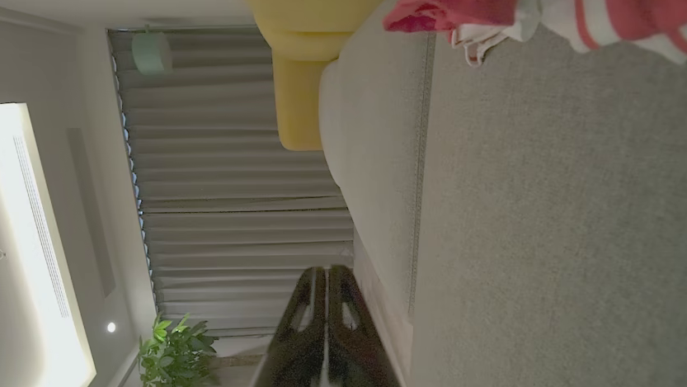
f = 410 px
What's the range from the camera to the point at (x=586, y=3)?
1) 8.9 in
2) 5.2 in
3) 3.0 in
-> 2
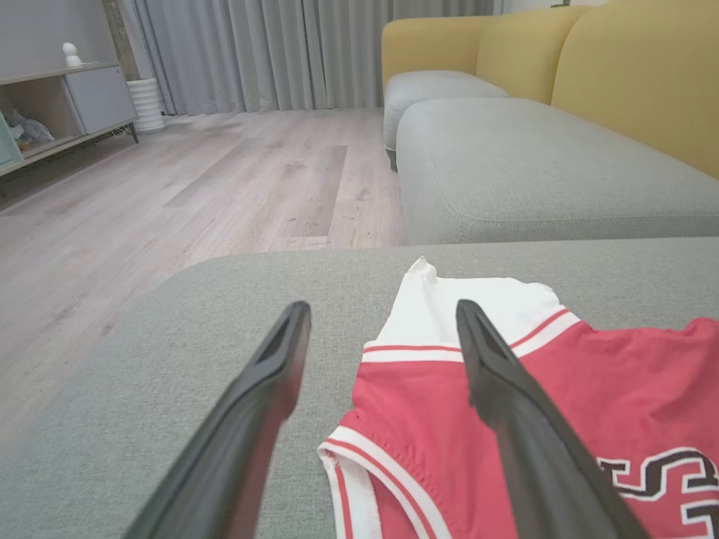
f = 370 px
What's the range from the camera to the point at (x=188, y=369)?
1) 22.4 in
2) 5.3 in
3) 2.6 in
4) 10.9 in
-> 4
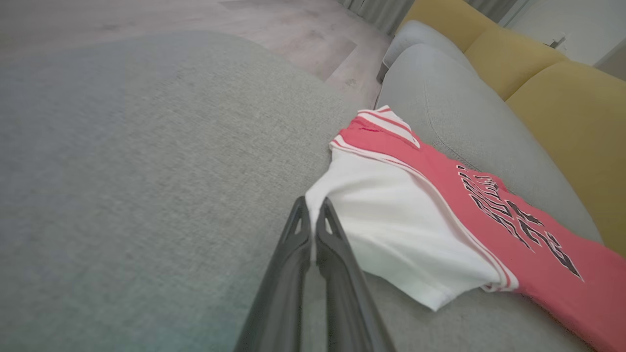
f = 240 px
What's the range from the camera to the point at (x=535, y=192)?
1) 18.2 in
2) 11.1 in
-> 1
